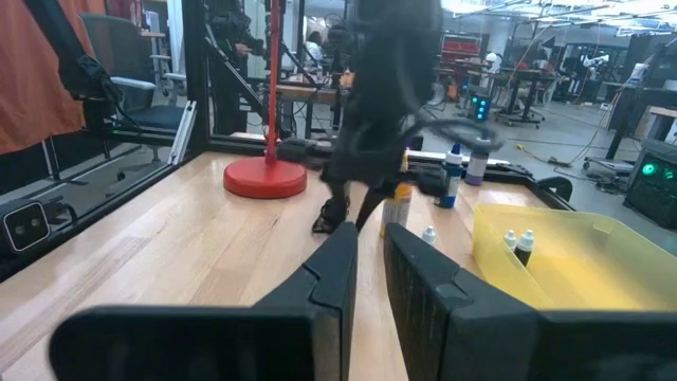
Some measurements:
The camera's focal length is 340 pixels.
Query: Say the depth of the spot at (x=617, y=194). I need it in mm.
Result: 2835mm.
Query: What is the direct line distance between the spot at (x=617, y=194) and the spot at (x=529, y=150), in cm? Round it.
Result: About 79cm apart.
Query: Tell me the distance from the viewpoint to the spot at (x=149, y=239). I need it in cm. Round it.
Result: Close to 44cm.
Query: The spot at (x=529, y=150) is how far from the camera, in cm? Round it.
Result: I'd estimate 330cm.
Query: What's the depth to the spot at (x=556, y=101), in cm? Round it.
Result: 396cm from the camera.
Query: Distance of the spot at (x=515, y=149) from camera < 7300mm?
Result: Yes
